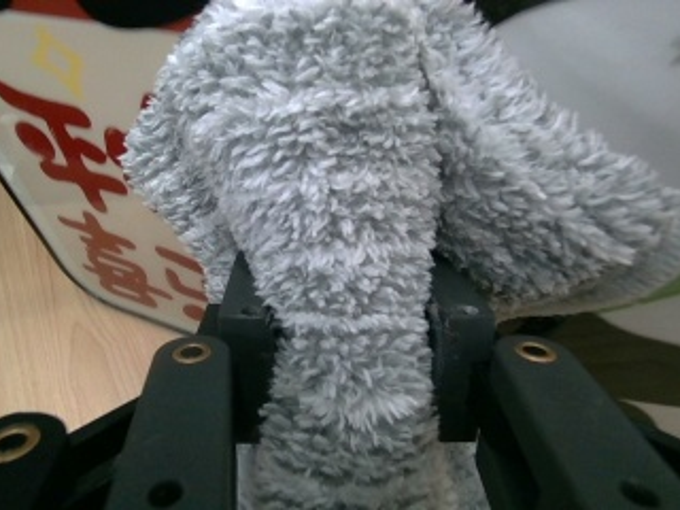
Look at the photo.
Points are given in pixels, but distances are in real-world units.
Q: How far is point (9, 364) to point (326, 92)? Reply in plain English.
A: My estimate is 25.2 cm.
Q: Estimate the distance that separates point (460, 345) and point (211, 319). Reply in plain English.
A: About 4.4 cm apart.
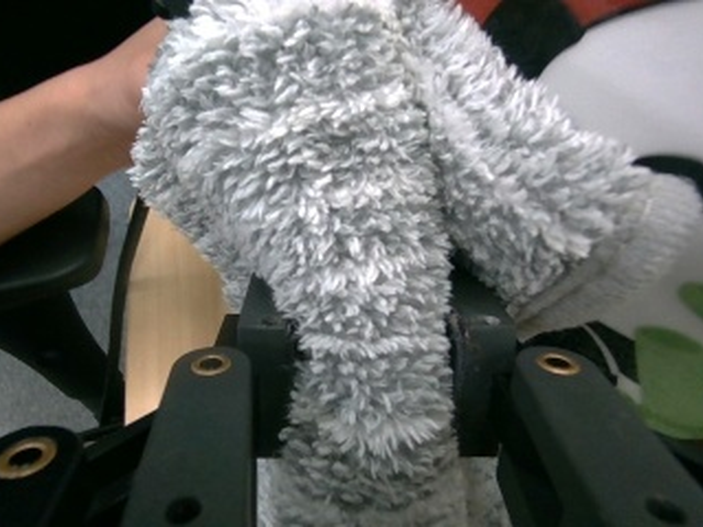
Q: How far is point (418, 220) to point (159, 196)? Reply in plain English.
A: My estimate is 4.9 cm.
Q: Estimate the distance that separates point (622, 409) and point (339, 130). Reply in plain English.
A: About 5.6 cm apart.
